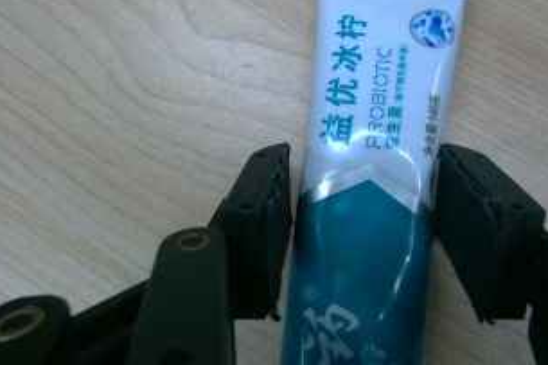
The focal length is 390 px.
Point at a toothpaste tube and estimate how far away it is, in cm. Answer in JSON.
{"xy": [374, 159], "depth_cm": 10.0}
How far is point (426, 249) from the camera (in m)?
0.083
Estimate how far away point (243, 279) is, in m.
0.071
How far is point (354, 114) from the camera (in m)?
0.102
